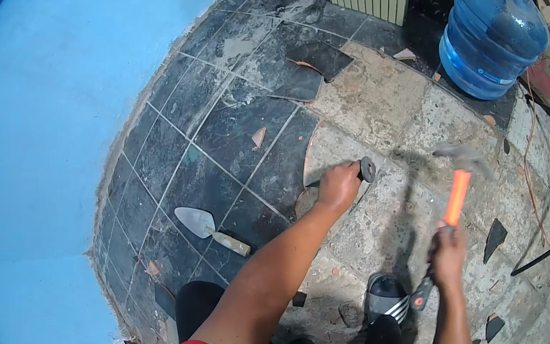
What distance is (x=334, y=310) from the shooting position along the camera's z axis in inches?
21.28

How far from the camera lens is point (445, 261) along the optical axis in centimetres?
28.2

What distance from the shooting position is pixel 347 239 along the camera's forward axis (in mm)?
567

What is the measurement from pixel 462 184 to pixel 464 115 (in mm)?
333

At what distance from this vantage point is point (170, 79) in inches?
38.33

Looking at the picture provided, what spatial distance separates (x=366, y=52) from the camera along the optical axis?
0.621 metres

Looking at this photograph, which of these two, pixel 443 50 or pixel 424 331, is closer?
pixel 424 331

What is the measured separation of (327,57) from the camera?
25.60 inches

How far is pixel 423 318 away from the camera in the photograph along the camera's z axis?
17.17 inches

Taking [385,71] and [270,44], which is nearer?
[385,71]

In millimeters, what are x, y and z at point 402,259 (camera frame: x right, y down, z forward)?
(340, 232, 500)

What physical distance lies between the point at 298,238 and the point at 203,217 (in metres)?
0.462

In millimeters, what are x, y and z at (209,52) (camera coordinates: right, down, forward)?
(-307, -551, 896)

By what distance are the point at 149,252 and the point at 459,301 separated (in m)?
1.089

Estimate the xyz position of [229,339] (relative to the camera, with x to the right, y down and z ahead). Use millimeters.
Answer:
(-57, 193, 204)

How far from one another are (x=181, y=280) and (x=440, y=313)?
0.855 m

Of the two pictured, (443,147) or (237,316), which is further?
(443,147)

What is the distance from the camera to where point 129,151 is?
3.354 ft

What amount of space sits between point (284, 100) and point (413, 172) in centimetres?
44.5

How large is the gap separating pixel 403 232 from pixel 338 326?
336 millimetres

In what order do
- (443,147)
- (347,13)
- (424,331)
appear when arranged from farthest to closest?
1. (347,13)
2. (424,331)
3. (443,147)

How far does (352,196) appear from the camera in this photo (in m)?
0.450

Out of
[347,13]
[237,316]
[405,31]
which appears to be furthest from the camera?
[347,13]
